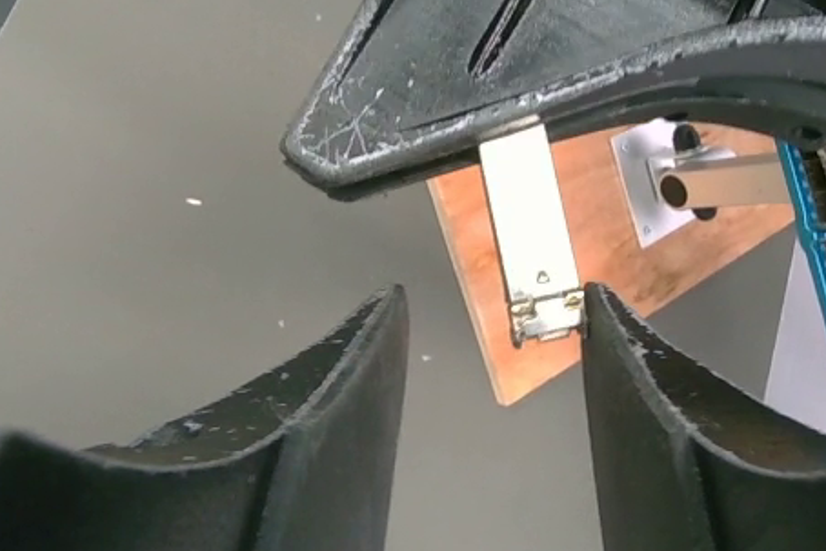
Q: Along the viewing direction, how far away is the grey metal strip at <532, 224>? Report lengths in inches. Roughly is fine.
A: 5 in
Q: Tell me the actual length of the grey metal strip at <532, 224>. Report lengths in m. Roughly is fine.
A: 0.04 m
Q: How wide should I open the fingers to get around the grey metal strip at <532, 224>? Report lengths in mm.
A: 13 mm
